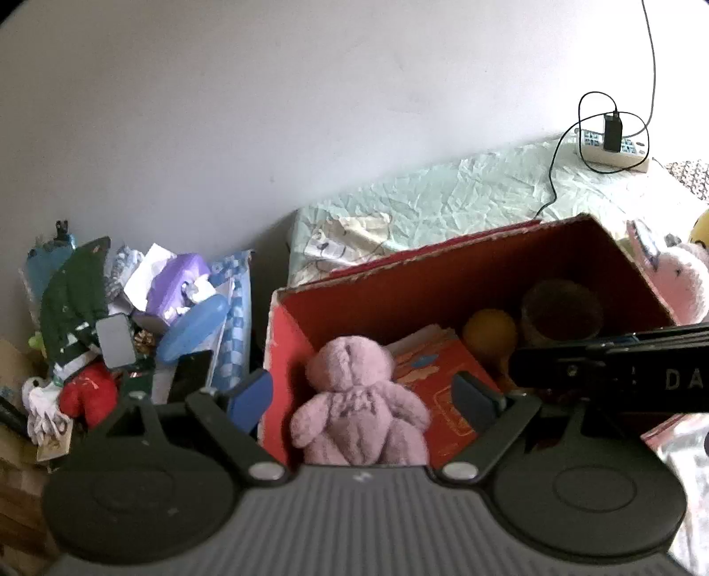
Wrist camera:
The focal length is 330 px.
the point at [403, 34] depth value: 17in
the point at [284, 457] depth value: 8in
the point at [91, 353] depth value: 17in
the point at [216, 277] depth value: 22in
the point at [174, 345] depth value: 18in
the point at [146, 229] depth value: 24in
